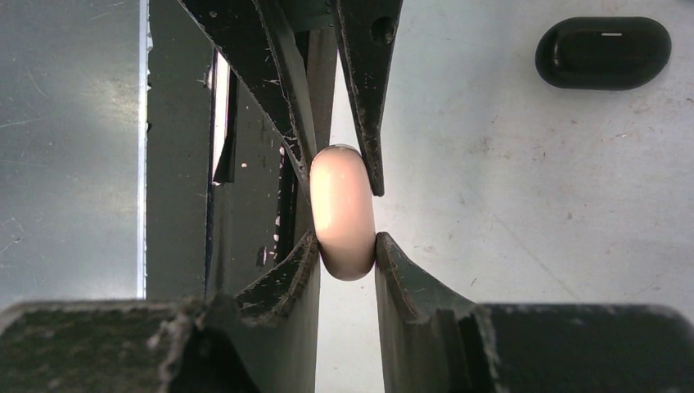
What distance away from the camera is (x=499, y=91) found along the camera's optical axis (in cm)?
22.8

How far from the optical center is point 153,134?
0.28 meters

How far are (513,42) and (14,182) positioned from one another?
436 mm

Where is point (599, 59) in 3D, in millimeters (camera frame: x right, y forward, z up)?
(139, 195, 77)

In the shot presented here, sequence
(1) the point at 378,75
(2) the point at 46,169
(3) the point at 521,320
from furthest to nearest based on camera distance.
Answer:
1. (2) the point at 46,169
2. (1) the point at 378,75
3. (3) the point at 521,320

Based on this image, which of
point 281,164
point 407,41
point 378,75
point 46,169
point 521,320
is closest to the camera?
point 521,320

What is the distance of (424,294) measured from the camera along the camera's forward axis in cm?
8.2

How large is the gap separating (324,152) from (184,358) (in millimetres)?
103

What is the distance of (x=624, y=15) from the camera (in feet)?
0.68

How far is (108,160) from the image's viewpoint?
0.30 metres

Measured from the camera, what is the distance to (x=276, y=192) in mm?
270

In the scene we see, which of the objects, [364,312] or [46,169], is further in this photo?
[46,169]

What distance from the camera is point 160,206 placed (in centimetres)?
29.0

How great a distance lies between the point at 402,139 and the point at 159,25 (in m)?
0.21

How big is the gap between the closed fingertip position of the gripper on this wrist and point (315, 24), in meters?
0.10

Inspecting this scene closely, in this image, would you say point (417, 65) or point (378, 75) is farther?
point (417, 65)

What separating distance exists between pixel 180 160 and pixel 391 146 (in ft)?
0.55

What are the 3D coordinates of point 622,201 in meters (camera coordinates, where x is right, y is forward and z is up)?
(0.172, 0.220, -0.003)

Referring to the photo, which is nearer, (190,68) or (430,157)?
(430,157)

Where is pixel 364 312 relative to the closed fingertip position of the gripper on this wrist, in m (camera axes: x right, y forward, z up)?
(0.012, 0.118, -0.070)

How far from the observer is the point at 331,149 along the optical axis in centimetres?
13.3

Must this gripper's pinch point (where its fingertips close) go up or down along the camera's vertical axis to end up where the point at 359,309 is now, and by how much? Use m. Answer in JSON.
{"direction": "down", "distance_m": 0.067}

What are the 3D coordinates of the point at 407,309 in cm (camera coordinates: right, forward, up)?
(1.2, 7.2, -2.3)

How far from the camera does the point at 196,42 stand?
0.874ft

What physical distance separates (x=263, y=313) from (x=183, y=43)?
266 millimetres

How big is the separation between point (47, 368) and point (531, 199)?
0.25 meters

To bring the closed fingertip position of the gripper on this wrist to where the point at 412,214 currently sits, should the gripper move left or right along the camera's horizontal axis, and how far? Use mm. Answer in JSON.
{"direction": "right", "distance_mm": 45}
